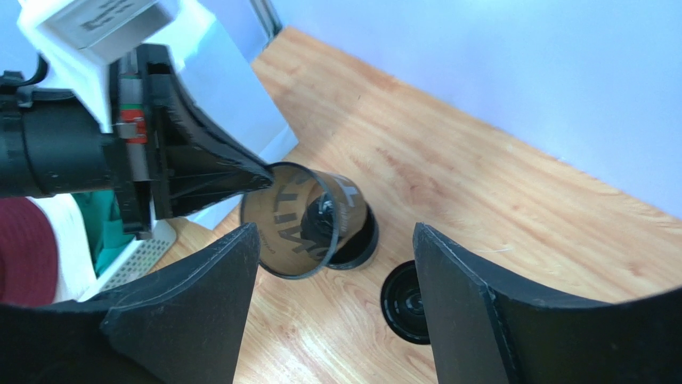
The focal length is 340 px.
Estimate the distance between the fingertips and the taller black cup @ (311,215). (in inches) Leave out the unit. 6
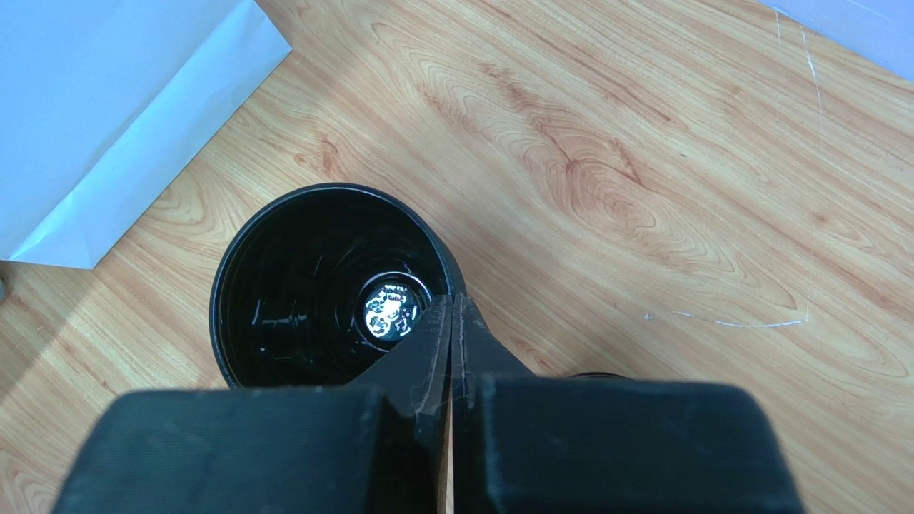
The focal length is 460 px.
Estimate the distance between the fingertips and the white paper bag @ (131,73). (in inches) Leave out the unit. 9
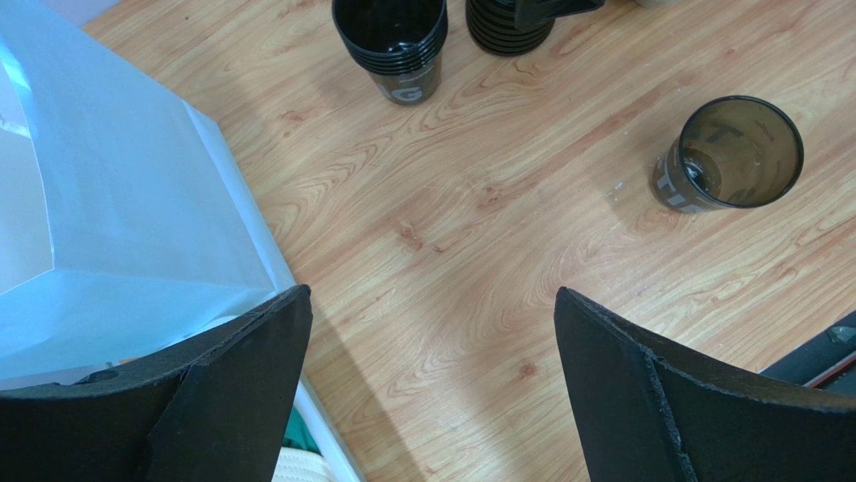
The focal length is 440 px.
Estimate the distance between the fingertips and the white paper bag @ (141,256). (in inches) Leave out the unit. 7
